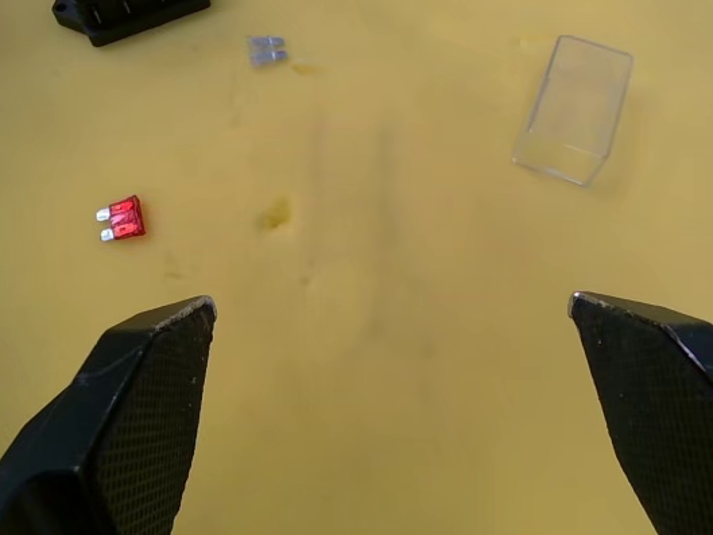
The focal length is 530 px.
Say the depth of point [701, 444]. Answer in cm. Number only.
6.7

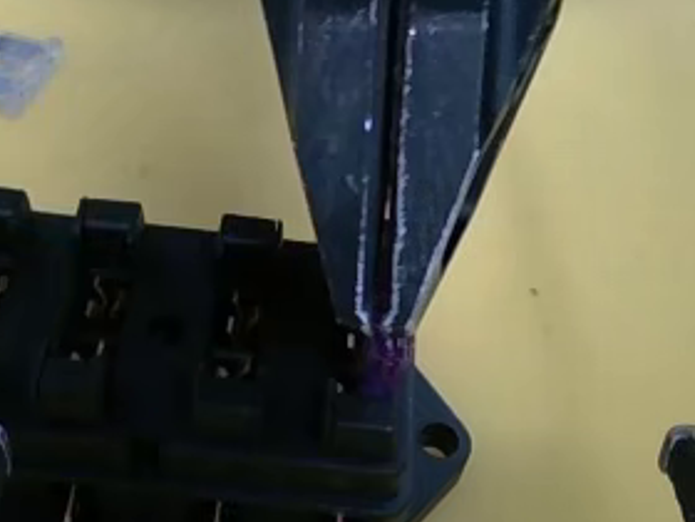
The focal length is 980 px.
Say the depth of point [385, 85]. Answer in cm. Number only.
9.8

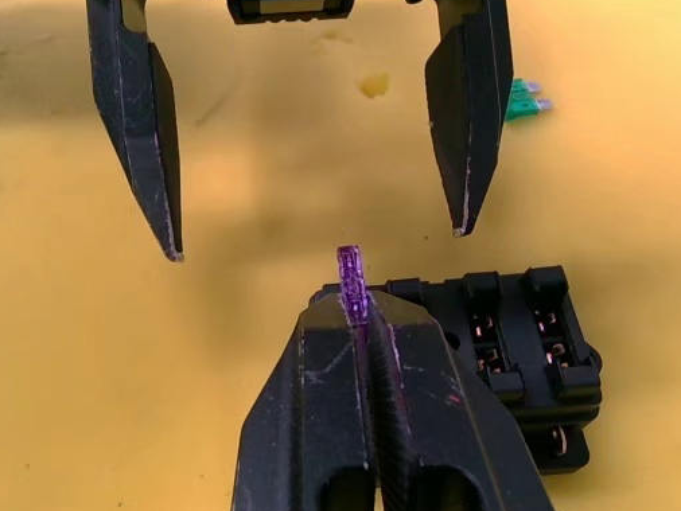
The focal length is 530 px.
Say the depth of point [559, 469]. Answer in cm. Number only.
12.4

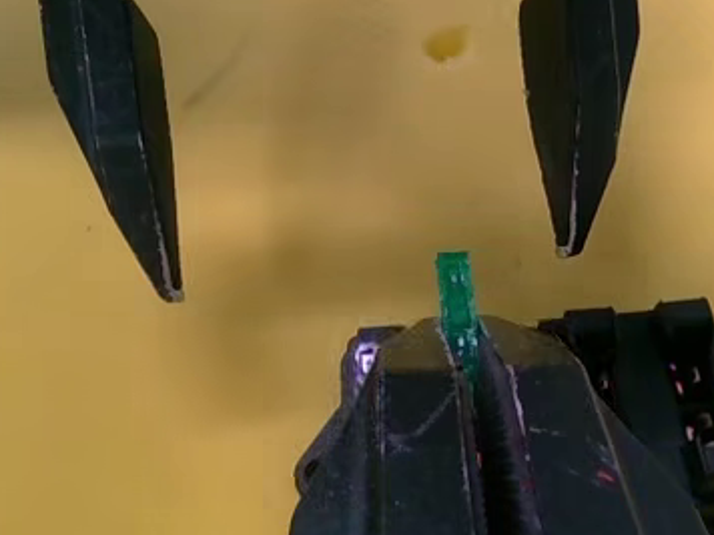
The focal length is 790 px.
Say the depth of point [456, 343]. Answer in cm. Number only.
9.6

